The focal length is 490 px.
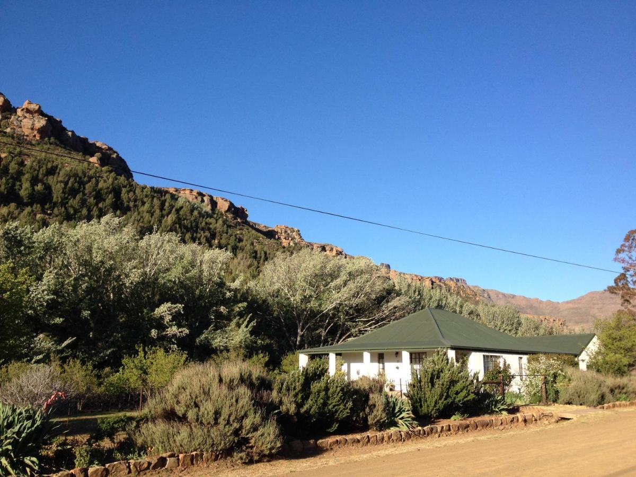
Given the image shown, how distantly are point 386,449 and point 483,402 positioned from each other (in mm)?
6484

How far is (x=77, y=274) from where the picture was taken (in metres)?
23.5

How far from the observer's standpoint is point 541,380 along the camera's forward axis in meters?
19.8

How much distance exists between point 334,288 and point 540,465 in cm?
2708

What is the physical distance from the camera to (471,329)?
28.0m

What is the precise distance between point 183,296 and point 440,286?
166ft

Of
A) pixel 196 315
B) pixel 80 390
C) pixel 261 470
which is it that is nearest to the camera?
pixel 261 470

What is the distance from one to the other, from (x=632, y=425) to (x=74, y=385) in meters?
15.9

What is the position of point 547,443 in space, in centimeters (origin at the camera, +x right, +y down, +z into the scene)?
(502, 448, 1080)

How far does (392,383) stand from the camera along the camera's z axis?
21188 mm

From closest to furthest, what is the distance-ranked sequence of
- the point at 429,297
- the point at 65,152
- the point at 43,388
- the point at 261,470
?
the point at 261,470 → the point at 43,388 → the point at 429,297 → the point at 65,152

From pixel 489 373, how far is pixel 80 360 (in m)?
18.2

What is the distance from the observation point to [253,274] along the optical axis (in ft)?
135

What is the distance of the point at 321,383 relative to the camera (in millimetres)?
10773

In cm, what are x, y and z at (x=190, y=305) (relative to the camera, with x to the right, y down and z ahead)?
(-719, 373, 2775)

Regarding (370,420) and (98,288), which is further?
(98,288)

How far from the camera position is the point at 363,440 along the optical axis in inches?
404

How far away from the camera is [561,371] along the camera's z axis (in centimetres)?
2128

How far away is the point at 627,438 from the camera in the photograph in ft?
37.5

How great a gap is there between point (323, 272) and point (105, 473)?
28910 millimetres

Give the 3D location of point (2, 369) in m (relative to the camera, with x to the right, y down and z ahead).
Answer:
(-9.19, 3.81, 14.42)

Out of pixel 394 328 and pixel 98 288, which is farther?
pixel 394 328

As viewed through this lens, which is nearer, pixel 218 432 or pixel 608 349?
pixel 218 432
